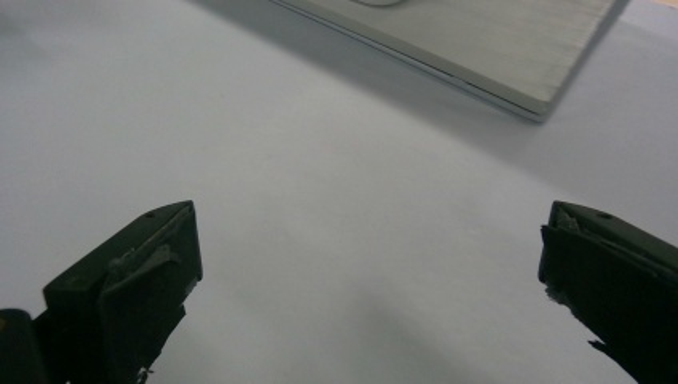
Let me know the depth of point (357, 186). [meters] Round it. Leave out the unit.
0.19

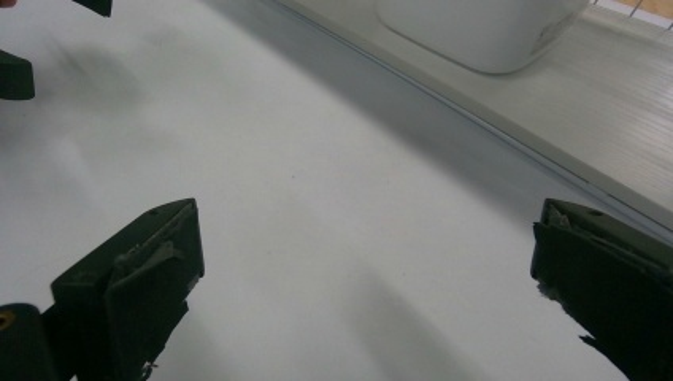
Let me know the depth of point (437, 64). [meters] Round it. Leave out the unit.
0.23

